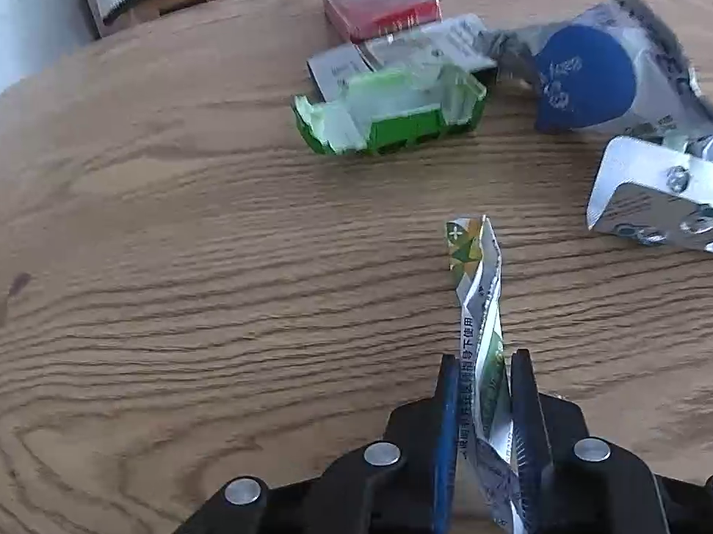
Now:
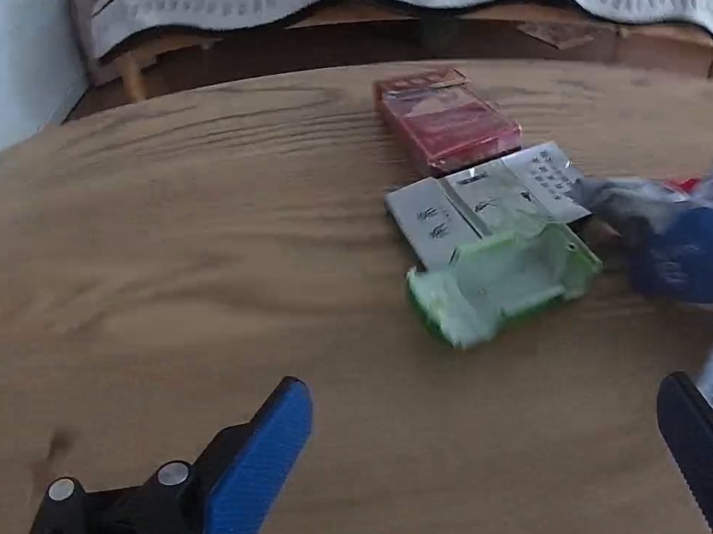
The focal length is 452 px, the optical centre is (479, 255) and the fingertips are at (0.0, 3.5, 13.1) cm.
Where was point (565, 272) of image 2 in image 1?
[460, 102]
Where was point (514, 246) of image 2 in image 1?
[407, 84]
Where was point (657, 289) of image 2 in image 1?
[552, 120]
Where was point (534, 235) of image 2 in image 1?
[434, 78]
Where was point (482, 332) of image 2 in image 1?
[359, 143]
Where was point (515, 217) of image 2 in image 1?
[420, 68]
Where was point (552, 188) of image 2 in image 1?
[464, 48]
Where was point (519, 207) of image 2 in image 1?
[426, 61]
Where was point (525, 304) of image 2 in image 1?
[396, 116]
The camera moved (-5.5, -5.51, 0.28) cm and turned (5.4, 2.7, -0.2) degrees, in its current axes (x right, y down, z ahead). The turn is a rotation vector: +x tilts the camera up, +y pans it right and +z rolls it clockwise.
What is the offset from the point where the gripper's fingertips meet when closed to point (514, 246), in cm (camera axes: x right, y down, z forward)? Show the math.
In image 1: (407, 84)
Lens distortion: small
With the camera's turn undone = (407, 84) rotated by (-5.4, -2.7, 0.2) degrees = (388, 130)
Shift in x = 388 - 514 = -126 px
Pixels from centre = 388 - 479 = -91 px
Depth = (focal length · move right - pixels from centre · move ahead) / shift = (452 · (-5.5) - (-91) · 0.28) / (-126) = (-2486 - (-25.48)) / (-126) = -2460.52 / (-126) = 19.5 cm
Right of the camera = (x - centre x) · depth / focal length = (514 - 479) · 19.5 / 452 = 1.5 cm
Down from the camera = (y - centre y) · depth / focal length = (246 - 255) · 19.5 / 452 = -0.4 cm
Offset = (right, down, depth) - fingertips = (1.5, -0.4, 19.5) - (0.0, 3.5, 13.1) = (1.5, -3.9, 6.4) cm
Between the fingers? no
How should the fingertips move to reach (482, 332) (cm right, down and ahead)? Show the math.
In image 1: (359, 143)
Lens distortion: small
With the camera's turn undone = (359, 143) rotated by (-5.4, -2.7, 0.2) degrees = (339, 186)
Shift in y = 186 - 332 = -146 px
Pixels from centre = 186 - 255 = -69 px
Depth = (focal length · move down - pixels from centre · move ahead) / shift = (452 · (-5.51) - (-69) · 0.28) / (-146) = (-2490.52 - (-19.32)) / (-146) = -2471.2 / (-146) = 16.9 cm
Right of the camera = (x - centre x) · depth / focal length = (482 - 479) · 16.9 / 452 = 0.1 cm
Down from the camera = (y - centre y) · depth / focal length = (332 - 255) · 16.9 / 452 = 2.9 cm
Offset = (right, down, depth) - fingertips = (0.1, 2.9, 16.9) - (0.0, 3.5, 13.1) = (0.1, -0.6, 3.8) cm
Between the fingers? no
